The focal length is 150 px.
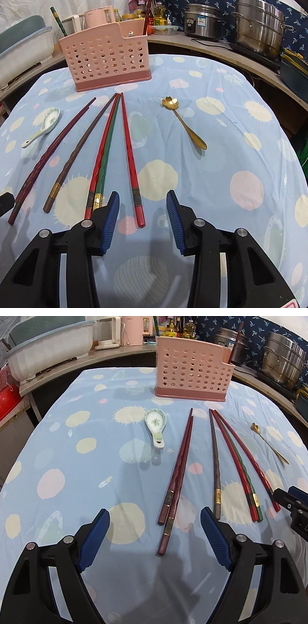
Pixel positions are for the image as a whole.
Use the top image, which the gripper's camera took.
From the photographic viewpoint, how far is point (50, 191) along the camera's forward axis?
0.481 ft

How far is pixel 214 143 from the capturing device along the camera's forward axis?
0.593 ft

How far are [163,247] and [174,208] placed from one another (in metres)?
0.052

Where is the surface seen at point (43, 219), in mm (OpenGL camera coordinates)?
(-128, -75, -123)

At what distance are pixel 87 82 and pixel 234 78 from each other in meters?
0.359

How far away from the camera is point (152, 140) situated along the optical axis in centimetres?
18.8

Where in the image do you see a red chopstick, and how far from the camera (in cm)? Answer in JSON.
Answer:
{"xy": [129, 151], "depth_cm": 17.7}

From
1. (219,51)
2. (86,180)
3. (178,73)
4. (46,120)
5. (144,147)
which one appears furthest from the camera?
(219,51)

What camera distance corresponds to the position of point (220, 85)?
27.8cm

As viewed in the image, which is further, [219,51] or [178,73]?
[219,51]

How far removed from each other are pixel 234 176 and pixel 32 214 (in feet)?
0.819

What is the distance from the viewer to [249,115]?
21.6 centimetres

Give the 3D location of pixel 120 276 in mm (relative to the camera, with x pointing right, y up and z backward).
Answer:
(-27, -108, -94)

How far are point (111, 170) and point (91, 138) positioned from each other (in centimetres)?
6.7

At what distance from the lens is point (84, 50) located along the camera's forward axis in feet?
0.728

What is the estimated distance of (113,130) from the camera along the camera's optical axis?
0.204 meters

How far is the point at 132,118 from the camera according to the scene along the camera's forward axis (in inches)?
8.54

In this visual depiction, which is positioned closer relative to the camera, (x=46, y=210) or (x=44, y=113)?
(x=46, y=210)
